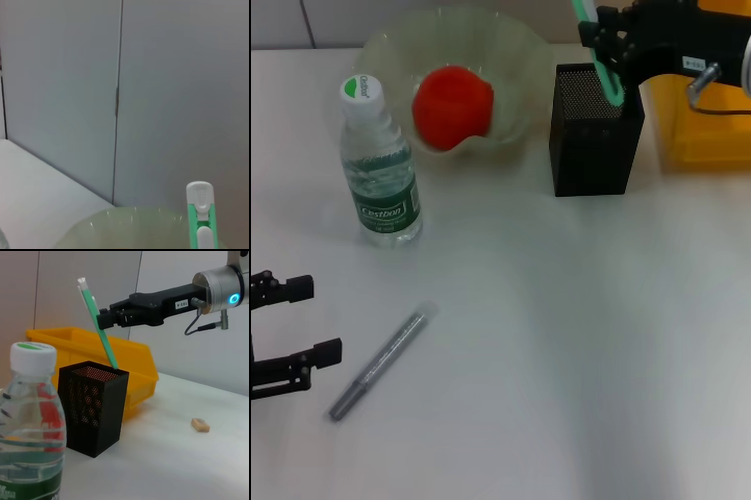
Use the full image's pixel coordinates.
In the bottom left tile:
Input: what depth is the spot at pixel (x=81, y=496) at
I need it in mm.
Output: 373 millimeters.
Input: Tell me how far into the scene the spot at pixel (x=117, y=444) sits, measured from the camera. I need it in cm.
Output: It's about 50 centimeters away.
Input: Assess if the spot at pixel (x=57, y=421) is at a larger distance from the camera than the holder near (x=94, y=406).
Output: No
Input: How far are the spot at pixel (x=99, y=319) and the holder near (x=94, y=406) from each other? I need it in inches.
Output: Best guess: 5 inches.
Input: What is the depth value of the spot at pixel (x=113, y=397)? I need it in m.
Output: The camera is 0.45 meters from the spot at pixel (x=113, y=397).
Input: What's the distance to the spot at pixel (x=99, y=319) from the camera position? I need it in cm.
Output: Approximately 46 centimeters.
